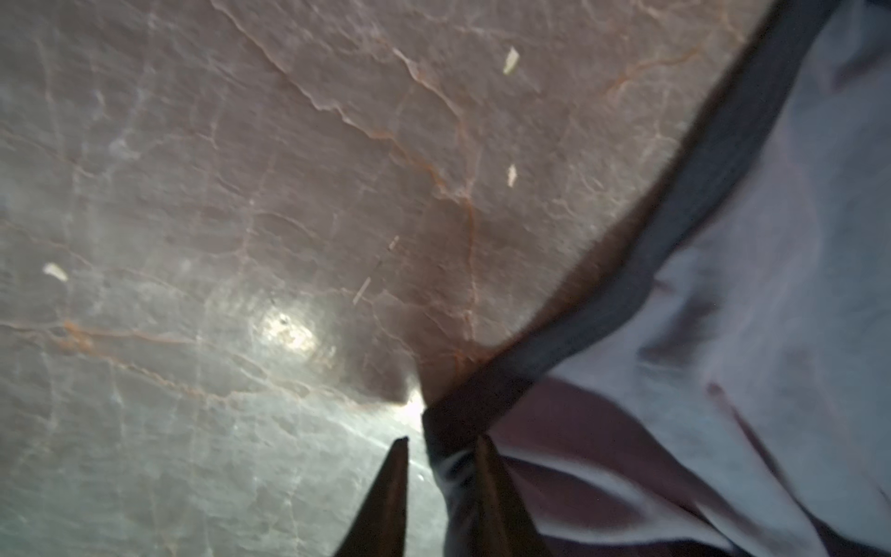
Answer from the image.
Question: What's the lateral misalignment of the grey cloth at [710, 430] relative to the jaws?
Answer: It comes to 9.8cm to the right.

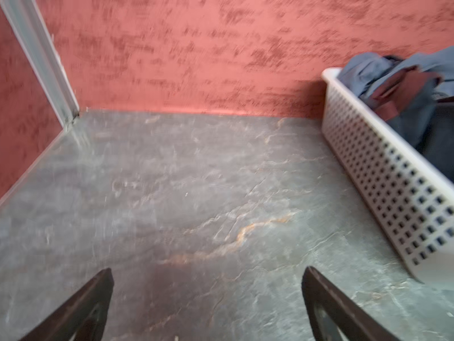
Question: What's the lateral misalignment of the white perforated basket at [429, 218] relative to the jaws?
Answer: It comes to 20.5cm to the right.

